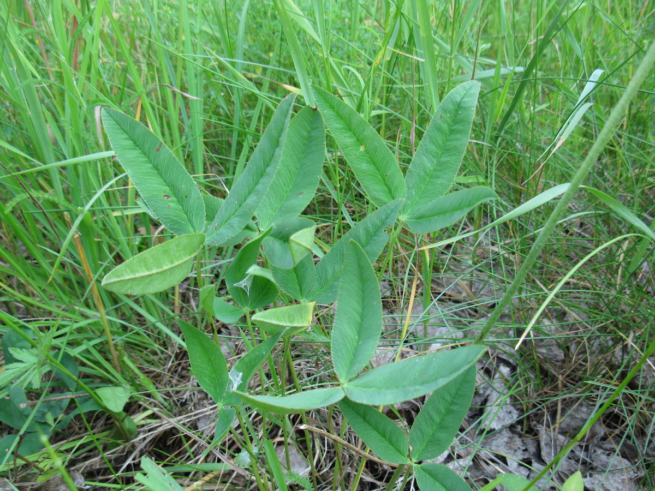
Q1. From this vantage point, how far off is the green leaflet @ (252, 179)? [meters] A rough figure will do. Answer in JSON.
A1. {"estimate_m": 0.20}

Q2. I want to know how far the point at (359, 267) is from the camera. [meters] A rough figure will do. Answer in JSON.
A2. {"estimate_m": 0.19}

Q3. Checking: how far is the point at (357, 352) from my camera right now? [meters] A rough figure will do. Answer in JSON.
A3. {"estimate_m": 0.20}

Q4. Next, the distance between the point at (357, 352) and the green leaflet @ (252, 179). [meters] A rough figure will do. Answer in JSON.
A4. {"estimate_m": 0.06}

